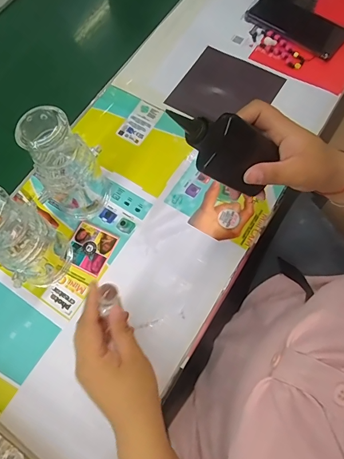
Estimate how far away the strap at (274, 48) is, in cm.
60.2
